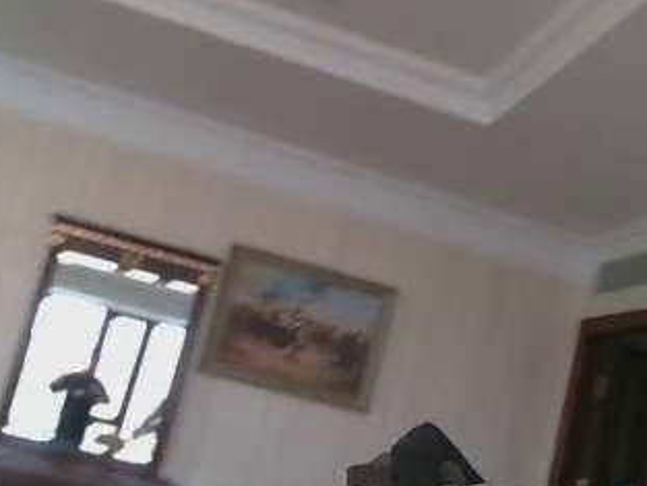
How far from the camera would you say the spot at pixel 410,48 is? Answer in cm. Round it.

283 cm

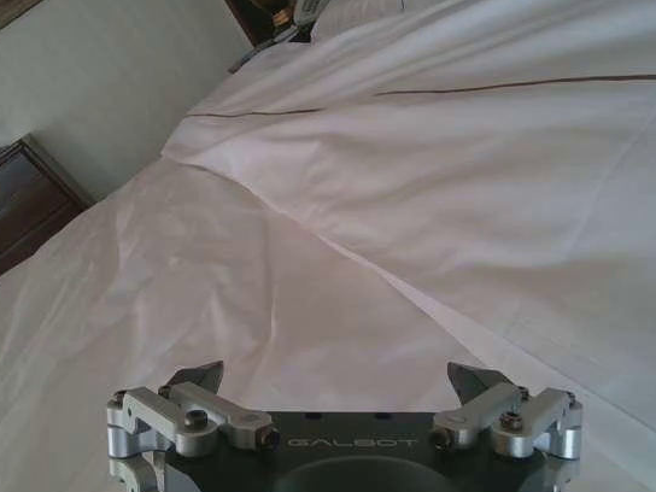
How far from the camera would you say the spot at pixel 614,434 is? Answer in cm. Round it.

21 cm

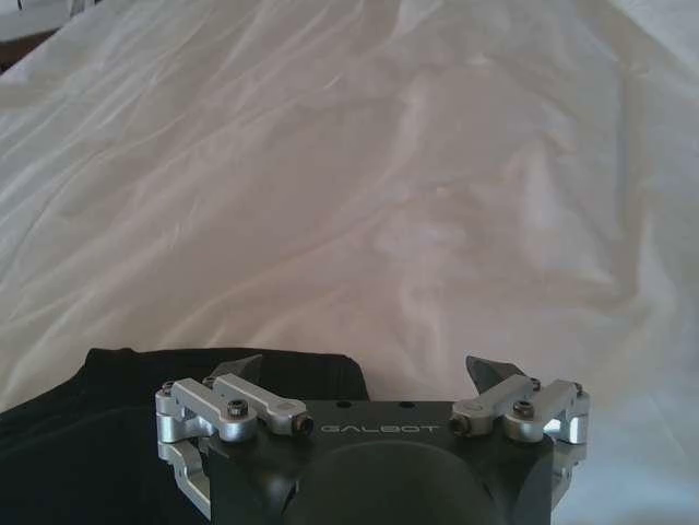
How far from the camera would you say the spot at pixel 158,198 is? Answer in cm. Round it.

43 cm

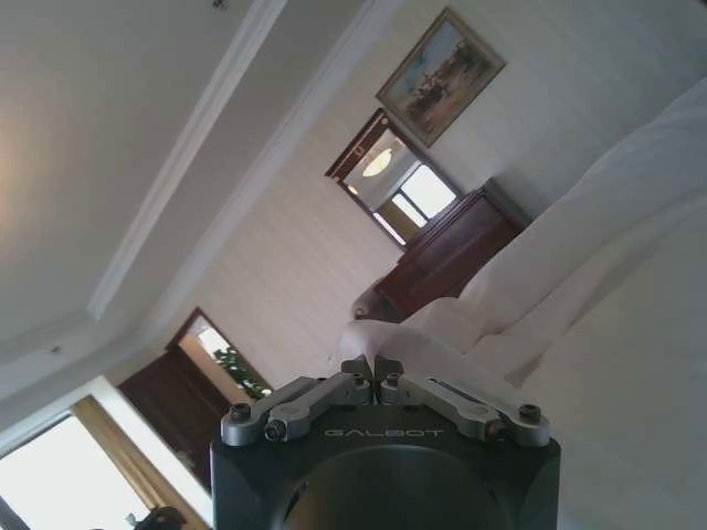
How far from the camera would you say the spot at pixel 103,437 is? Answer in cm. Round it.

494 cm

